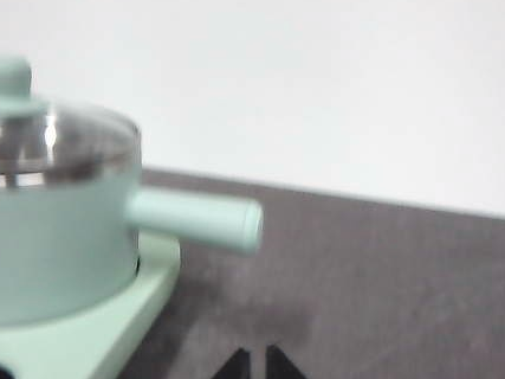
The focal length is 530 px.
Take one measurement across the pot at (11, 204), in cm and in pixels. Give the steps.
Physical size: about 15.1 cm
Opposite edges: (8, 55), (92, 303)
Size in the image = sqrt((92 - 8)^2 + (303 - 55)^2) = 262 px
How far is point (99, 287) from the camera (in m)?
0.323
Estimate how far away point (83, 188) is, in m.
0.289
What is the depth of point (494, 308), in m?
0.479
